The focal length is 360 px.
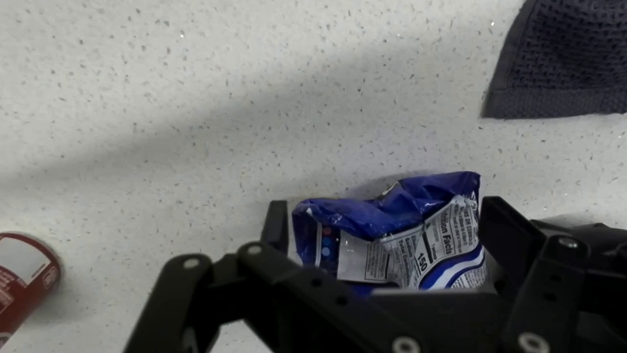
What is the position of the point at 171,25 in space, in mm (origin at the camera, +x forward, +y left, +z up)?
(195, 79, 82)

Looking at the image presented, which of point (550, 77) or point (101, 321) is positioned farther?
point (101, 321)

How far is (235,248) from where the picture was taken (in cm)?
25.9

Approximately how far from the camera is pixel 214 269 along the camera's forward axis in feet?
0.370

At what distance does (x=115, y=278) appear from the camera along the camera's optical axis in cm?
26.8

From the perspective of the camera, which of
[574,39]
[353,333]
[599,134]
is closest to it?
[353,333]

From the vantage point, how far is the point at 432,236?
0.675 feet

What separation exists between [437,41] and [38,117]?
238mm

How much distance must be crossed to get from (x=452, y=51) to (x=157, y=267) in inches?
9.67

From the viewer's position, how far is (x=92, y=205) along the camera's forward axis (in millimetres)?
242

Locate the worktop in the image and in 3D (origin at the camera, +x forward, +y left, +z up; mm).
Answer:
(171, 88), at (210, 84, 51)

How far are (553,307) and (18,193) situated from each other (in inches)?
11.61

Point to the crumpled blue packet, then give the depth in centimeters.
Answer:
(391, 233), 19.8 centimeters

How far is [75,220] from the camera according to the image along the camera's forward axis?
0.246 metres

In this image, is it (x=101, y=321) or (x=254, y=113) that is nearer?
(x=254, y=113)

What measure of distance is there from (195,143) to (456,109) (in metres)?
0.163

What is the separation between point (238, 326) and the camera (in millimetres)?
291

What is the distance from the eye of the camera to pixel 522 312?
0.259 ft

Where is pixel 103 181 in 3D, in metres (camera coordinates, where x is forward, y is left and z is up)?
(0.235, 0.139, -0.003)
